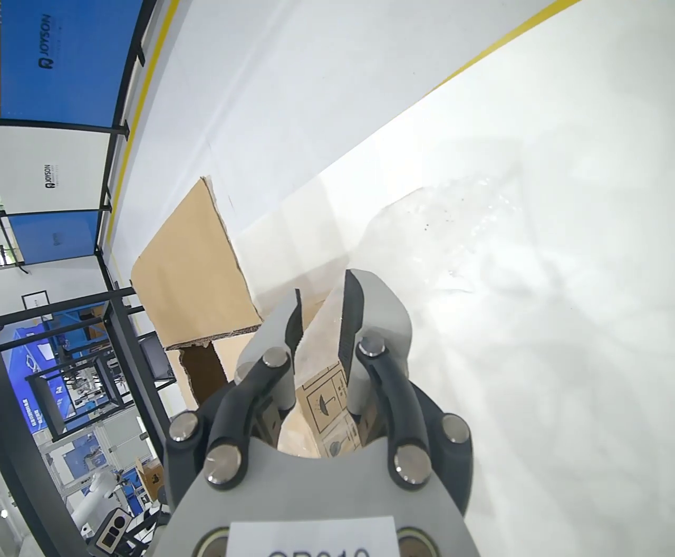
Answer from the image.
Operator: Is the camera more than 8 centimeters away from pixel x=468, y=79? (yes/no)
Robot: yes
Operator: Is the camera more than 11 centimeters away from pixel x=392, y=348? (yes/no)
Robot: no
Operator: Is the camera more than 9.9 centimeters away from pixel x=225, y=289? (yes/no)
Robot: yes
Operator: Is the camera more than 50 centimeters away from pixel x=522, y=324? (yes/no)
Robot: no
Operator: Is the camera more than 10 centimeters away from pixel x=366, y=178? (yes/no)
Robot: yes
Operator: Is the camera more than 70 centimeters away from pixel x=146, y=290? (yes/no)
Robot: no
